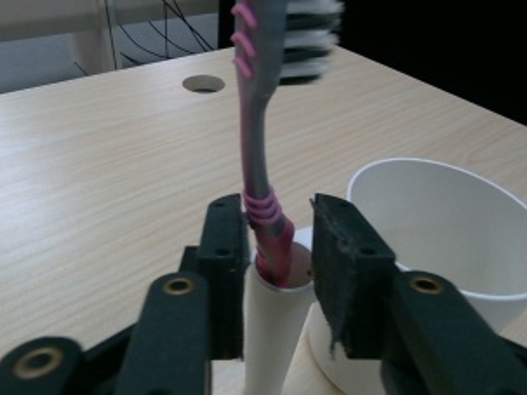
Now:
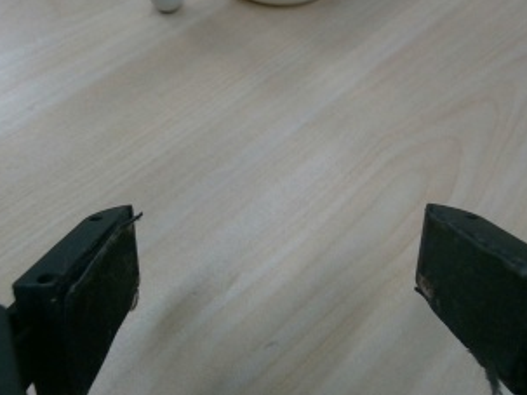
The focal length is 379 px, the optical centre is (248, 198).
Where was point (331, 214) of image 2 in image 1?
out of view
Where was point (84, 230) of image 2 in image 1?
on the gripper
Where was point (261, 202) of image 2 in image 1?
out of view
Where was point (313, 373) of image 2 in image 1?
out of view
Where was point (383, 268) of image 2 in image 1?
out of view
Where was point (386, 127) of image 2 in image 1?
out of view
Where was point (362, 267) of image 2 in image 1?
out of view
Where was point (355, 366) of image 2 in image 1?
out of view
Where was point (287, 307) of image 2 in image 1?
out of view
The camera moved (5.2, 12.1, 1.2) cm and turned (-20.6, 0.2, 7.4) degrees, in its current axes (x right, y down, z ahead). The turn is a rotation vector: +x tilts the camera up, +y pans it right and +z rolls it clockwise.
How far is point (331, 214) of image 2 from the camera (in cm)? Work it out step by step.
Match in image 1: out of view, so can't triangulate
Depth ≈ 13.6 cm
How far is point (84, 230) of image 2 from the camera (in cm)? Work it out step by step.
Match in image 1: it moves with the camera, so can't triangulate
Depth ≈ 8.0 cm
